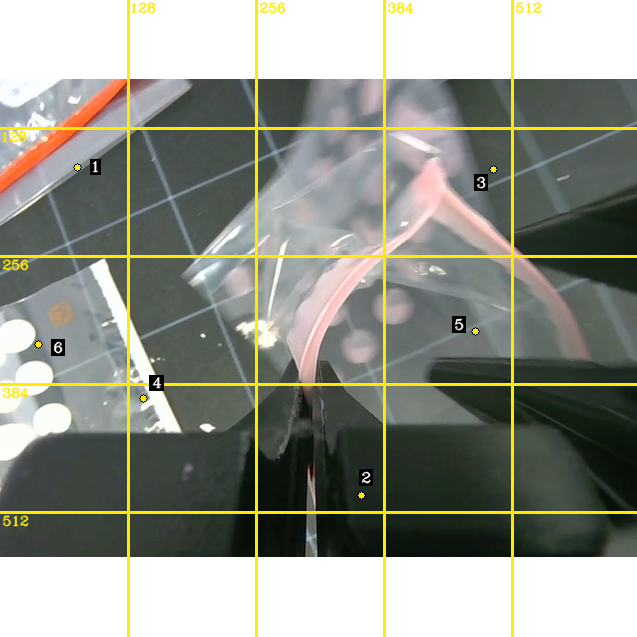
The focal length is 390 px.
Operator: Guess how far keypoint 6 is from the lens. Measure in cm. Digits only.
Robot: 34.5
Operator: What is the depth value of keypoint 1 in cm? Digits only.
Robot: 35.5
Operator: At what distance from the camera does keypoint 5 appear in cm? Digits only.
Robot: 33.7
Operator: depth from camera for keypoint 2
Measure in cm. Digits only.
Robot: 3.1
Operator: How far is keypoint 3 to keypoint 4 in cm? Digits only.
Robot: 37.0
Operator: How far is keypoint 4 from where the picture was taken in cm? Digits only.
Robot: 34.0
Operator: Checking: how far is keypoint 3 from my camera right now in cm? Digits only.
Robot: 34.7
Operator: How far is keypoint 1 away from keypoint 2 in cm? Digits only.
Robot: 42.5
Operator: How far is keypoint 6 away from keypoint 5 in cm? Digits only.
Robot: 38.6
